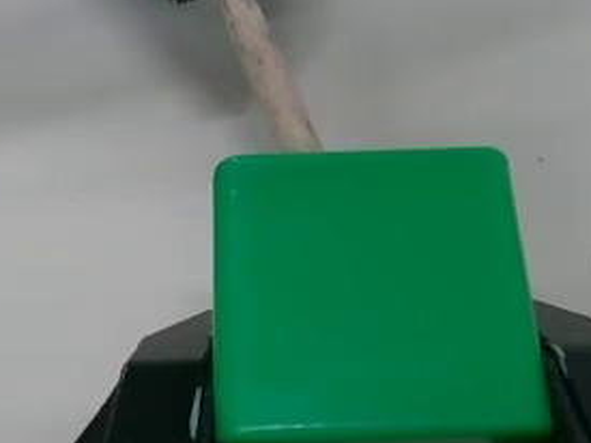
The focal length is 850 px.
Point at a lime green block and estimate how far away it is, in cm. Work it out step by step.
Position in the image: (377, 362)
Opposite edges: (215, 339), (533, 328)
Size in the image = √((533 - 215)² + (339 - 328)²) = 318 px
True size ≈ 2.7 cm
Depth = focal length · true size / size in the image = 850 · 2.7 / 318 = 7.2 cm
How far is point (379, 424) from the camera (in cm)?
6.8
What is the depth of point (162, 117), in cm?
12.3
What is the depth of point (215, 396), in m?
0.07
